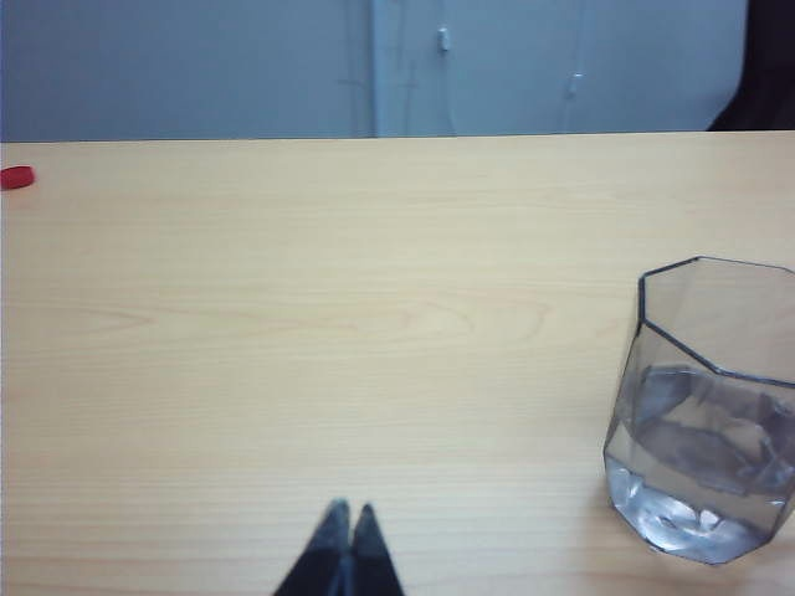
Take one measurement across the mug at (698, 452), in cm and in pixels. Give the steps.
True span ≈ 12.0 cm
Opposite edges: (698, 256), (698, 560)
Span in the image = 560 − 256 = 304 px
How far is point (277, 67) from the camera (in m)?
1.707
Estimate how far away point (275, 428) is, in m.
0.292
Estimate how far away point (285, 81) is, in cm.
172.7
